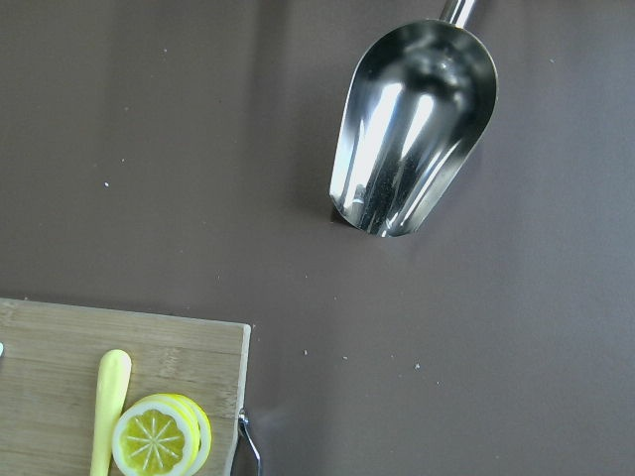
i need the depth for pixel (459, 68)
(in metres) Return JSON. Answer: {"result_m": 0.312}
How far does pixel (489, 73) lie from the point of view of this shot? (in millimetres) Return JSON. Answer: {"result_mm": 301}
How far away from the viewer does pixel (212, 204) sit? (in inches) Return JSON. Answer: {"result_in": 14.0}
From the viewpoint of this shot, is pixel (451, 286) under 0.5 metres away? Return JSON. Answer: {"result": true}
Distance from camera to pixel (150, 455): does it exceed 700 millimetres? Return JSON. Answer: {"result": false}
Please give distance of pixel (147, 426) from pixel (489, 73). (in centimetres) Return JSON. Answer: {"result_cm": 33.1}
